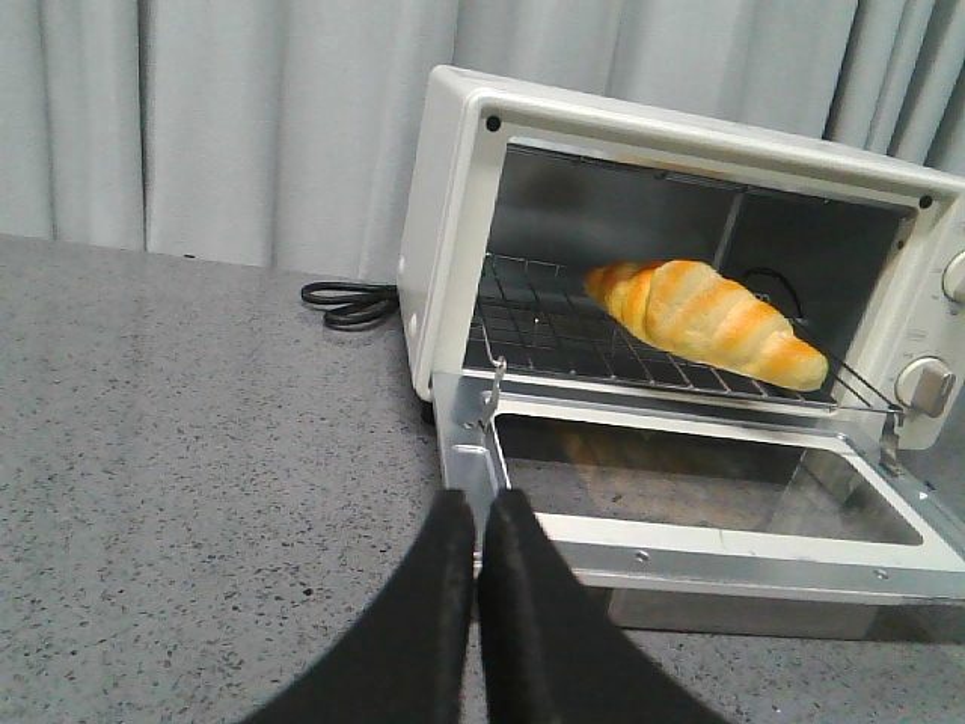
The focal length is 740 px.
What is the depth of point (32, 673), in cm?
25.5
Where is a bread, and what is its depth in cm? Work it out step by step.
Position in the image: (679, 305)
Opposite edges: (591, 270), (826, 362)
Apparent span = √((826 - 591)² + (362 - 270)²) = 252 px
Real span ≈ 15.3 cm
Depth = focal length · real span / apparent span = 740 · 15.3 / 252 = 44.9 cm
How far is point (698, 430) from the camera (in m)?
0.444
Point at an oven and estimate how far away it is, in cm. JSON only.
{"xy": [715, 498], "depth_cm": 44.4}
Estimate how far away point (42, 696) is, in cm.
24.8
